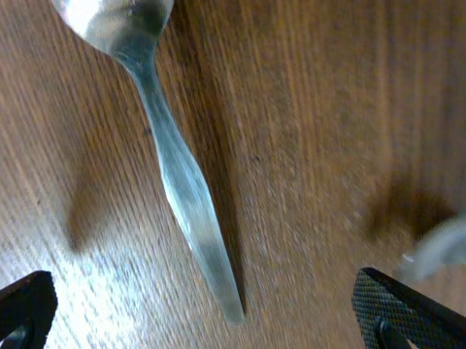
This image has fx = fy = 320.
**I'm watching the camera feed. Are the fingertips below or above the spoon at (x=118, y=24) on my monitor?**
below

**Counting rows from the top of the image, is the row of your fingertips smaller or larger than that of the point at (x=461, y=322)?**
smaller

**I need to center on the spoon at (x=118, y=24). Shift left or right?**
left

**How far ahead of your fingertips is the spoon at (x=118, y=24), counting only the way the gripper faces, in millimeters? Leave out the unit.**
11

